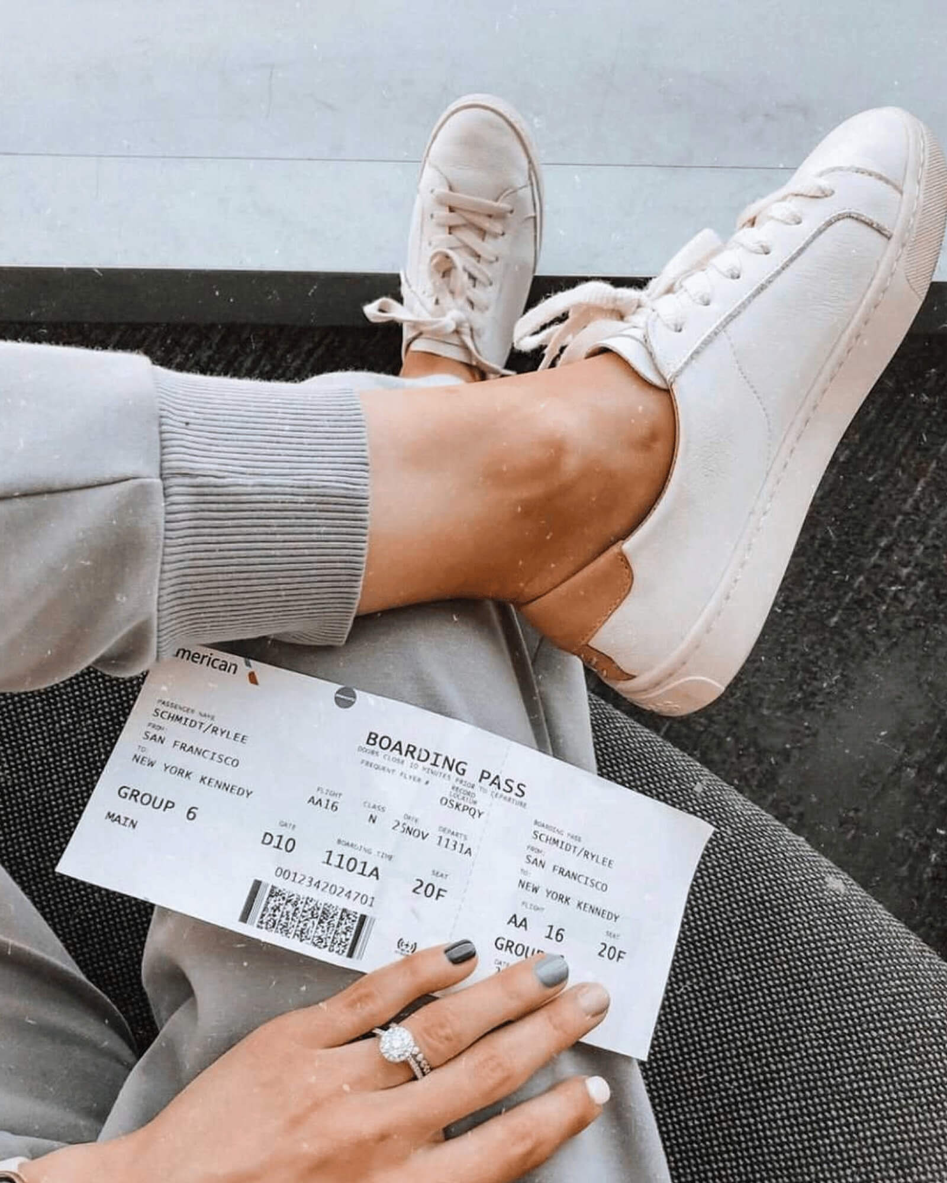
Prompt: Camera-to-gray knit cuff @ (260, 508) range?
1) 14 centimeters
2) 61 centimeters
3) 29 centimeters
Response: 2) 61 centimeters

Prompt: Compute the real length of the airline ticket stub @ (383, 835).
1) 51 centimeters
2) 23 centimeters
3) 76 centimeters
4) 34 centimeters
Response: 2) 23 centimeters

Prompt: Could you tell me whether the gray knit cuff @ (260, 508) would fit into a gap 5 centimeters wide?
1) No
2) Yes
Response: 1) No

